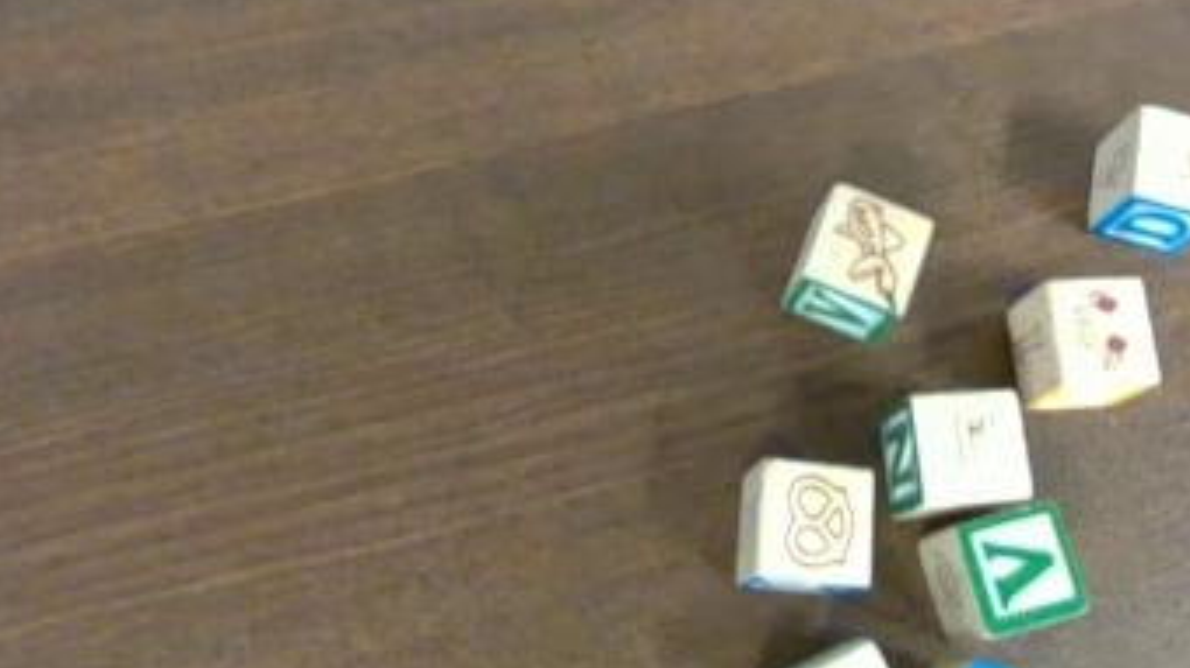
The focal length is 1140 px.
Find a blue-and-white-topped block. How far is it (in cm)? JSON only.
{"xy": [1163, 155], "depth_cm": 33.3}
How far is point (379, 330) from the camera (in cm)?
31.9
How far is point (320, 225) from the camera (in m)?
0.33
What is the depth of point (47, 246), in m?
0.31
